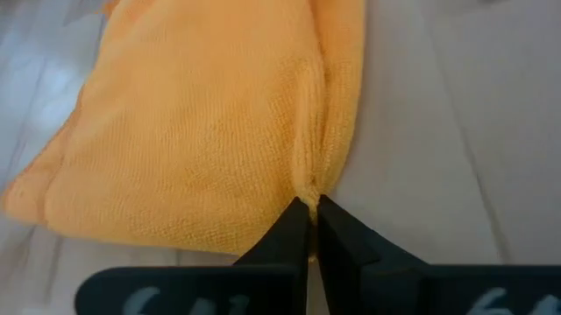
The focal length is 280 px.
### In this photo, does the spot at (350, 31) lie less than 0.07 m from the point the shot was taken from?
No

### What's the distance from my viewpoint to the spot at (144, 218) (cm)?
About 12.4 cm

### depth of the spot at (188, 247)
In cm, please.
About 11.7 cm

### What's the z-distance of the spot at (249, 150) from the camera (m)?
About 0.121 m

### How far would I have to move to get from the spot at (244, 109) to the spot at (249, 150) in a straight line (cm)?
About 2.1 cm

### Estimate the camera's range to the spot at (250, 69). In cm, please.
About 13.9 cm

